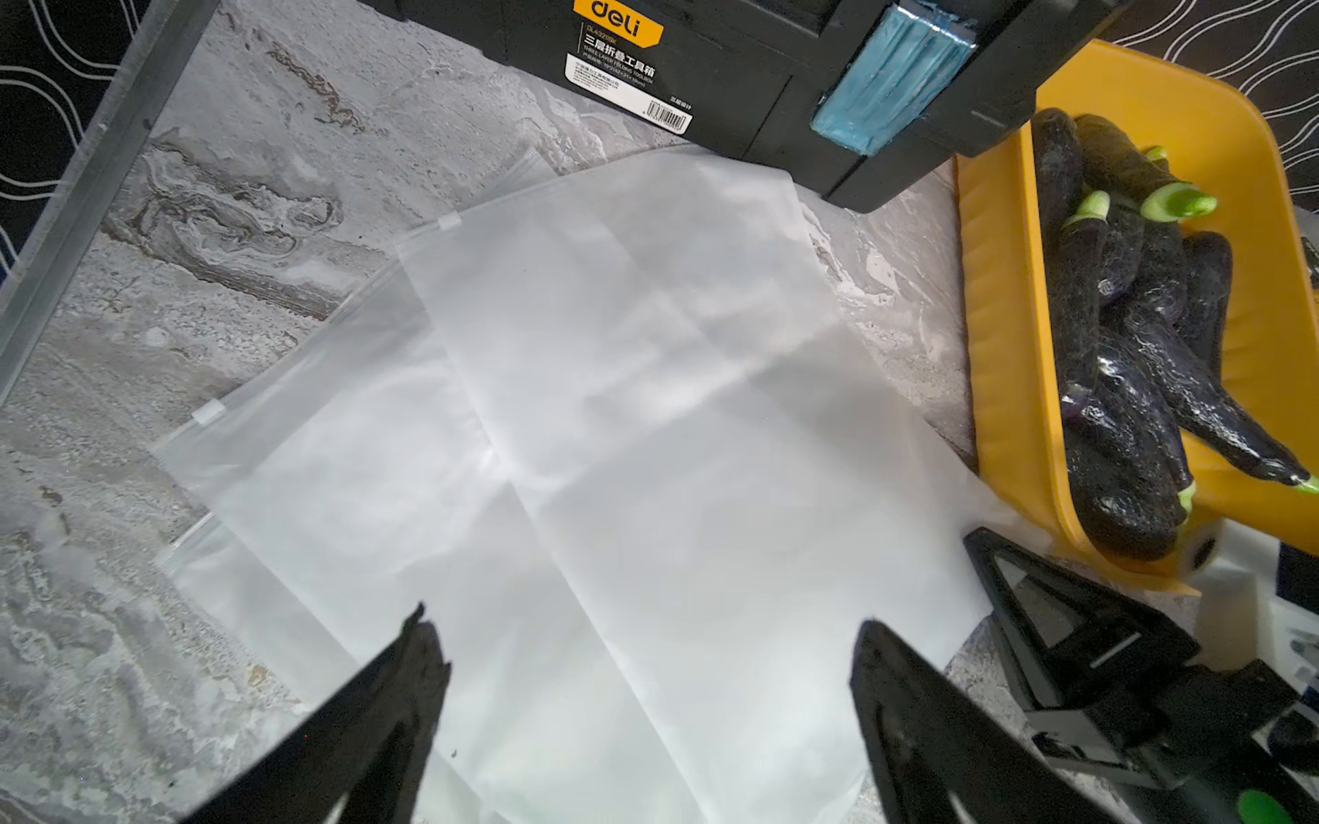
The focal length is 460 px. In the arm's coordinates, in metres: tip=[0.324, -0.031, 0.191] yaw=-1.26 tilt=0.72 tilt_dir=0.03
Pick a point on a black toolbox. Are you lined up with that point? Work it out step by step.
Black toolbox: pixel (750, 63)
Going straight down, the gripper lands at: (579, 555)
Gap right in the image ≈ 0.076 m
Gap up in the image ≈ 0.240 m
Image right, in the arm's axes = (cos(yaw), sin(yaw)) = (cos(-1.26), sin(-1.26)) = (0.306, -0.952)
Image up, in the arm's axes = (-sin(yaw), cos(yaw)) = (0.952, 0.306)
Move = gap right × image right + gap up × image up = 0.076 × (0.306, -0.952) + 0.240 × (0.952, 0.306) = (0.252, 0.001) m
Goal = tip + move = (0.324, -0.031) + (0.252, 0.001) = (0.576, -0.030) m
Distance to move = √(0.252² + 0.001²) = 0.252 m
Lined up (within 0.02 m)? 0.252 ≥ 0.02, so no
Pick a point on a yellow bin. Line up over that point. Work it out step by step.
Yellow bin: pixel (1001, 321)
Going straight down, the gripper lands at: (579, 555)
Gap right in the image ≈ 0.271 m
Gap up in the image ≈ 0.135 m
Image right, in the arm's axes = (cos(yaw), sin(yaw)) = (cos(-1.26), sin(-1.26)) = (0.306, -0.952)
Image up, in the arm's axes = (-sin(yaw), cos(yaw)) = (0.952, 0.306)
Move = gap right × image right + gap up × image up = 0.271 × (0.306, -0.952) + 0.135 × (0.952, 0.306) = (0.211, -0.217) m
Goal = tip + move = (0.324, -0.031) + (0.211, -0.217) = (0.535, -0.248) m
Distance to move = √(0.211² + (-0.217)²) = 0.303 m
Lined up already (within 0.02 m)? 0.303 ≥ 0.02, so no
